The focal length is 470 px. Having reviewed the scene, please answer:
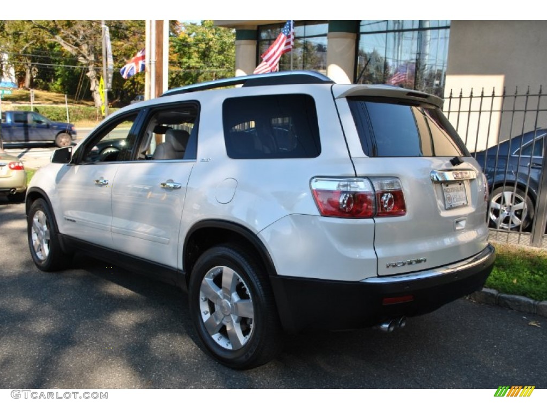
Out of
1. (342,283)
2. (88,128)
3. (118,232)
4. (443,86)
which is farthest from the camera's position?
(88,128)

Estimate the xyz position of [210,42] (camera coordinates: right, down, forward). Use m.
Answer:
(-6.20, -16.04, 46.40)

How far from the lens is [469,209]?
3174mm

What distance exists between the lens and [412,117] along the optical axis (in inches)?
126

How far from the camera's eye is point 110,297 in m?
4.43

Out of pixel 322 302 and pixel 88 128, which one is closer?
pixel 322 302

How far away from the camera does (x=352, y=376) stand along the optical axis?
309cm

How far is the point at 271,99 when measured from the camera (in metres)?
3.14

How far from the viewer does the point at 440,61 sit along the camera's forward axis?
10.9 meters

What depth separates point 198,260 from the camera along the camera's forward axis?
130 inches

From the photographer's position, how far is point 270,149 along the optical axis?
304cm

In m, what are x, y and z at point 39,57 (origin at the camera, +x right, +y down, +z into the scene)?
(-27.54, -17.29, 55.17)

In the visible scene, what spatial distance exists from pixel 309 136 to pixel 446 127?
129cm

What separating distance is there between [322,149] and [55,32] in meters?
48.3

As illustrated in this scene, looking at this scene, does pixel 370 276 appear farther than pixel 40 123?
No

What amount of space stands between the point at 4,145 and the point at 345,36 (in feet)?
58.0

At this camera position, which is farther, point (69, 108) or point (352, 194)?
point (69, 108)

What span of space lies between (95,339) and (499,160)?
5959mm

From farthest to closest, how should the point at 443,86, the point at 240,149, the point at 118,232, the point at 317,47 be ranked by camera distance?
the point at 317,47, the point at 443,86, the point at 118,232, the point at 240,149

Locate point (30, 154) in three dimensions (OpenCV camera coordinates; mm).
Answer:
(-10069, -2085, 19462)

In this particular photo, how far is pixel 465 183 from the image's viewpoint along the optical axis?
3209 mm

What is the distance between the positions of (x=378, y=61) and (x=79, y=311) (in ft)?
33.2

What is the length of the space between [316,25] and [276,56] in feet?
10.0
